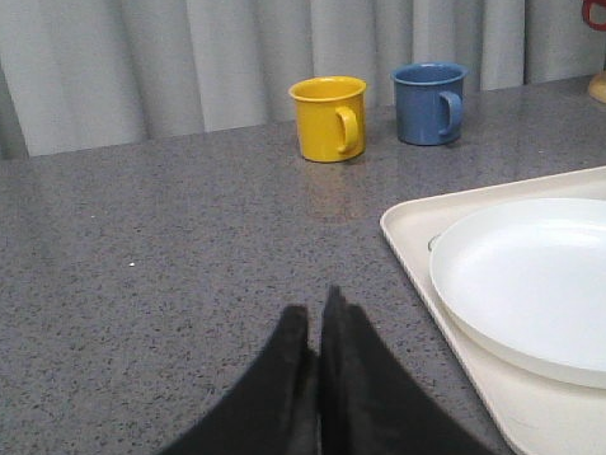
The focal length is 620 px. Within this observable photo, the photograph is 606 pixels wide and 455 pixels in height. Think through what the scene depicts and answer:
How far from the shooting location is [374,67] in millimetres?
758

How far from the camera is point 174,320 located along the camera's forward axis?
415mm

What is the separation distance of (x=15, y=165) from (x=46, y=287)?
295 mm

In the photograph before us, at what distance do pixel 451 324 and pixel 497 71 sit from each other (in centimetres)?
49.8

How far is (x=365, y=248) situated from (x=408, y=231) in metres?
0.039

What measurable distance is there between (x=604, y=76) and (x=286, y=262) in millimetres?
522

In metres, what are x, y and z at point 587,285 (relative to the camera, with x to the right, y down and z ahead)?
(0.181, 0.037, 0.394)

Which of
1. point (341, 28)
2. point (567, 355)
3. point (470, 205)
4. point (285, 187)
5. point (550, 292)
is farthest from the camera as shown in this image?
point (341, 28)

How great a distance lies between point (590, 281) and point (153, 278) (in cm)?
30.3

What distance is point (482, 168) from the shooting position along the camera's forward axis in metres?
0.578

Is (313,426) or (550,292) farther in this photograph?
(550,292)

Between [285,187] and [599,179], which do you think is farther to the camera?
[285,187]

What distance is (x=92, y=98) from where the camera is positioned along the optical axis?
708mm

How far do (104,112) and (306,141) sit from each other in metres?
0.248

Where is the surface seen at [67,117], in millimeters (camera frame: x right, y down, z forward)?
(-264, -124, 713)

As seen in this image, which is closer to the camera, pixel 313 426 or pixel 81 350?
pixel 313 426

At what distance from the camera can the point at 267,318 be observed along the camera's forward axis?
0.406 m

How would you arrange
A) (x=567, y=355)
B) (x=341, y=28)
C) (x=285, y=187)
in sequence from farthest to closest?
(x=341, y=28) > (x=285, y=187) > (x=567, y=355)

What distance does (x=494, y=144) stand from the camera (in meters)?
0.628

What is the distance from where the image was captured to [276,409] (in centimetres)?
8.2

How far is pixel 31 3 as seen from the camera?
25.68 inches

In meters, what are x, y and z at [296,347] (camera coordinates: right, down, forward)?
(-0.001, 0.020, 0.103)

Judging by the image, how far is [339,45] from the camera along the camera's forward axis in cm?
73.0
